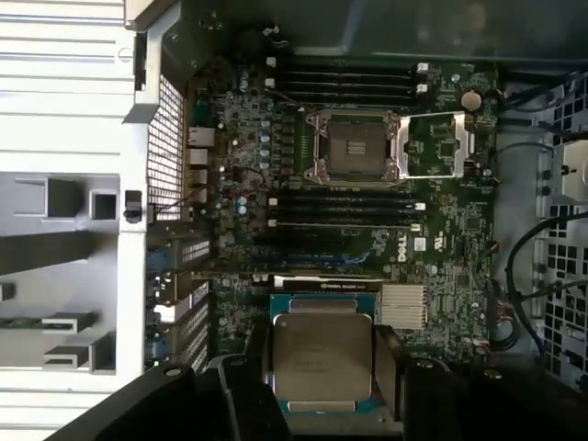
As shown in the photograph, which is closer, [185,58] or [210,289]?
[185,58]

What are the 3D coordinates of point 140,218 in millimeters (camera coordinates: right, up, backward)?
(-92, 4, -216)

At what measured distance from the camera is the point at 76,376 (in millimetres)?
398

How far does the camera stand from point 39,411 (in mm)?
399

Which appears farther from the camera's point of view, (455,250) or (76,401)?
(76,401)

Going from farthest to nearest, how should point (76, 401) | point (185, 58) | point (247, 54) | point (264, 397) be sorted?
point (76, 401) > point (247, 54) > point (185, 58) > point (264, 397)

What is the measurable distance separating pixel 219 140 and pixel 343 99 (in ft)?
0.426

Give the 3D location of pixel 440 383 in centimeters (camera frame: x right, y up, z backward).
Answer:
(4.0, -4.4, -9.9)

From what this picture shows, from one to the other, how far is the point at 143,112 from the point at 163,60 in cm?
3.9

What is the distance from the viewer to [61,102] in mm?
385

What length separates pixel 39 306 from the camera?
383 mm

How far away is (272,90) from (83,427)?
1.068ft

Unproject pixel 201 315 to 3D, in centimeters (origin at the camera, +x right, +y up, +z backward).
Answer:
(-8.6, -8.4, -33.4)

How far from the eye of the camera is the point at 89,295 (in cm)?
38.3

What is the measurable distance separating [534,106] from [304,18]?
26.3 centimetres

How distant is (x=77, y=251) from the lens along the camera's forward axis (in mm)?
364

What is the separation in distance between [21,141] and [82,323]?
20.7 centimetres

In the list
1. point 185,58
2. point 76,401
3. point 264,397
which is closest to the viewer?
point 264,397

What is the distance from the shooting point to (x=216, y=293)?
0.366 metres

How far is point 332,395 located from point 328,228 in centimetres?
22.1

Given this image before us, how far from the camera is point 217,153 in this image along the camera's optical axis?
36.0 cm

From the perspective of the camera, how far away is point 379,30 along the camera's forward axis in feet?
1.028

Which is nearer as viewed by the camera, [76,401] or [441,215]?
[441,215]
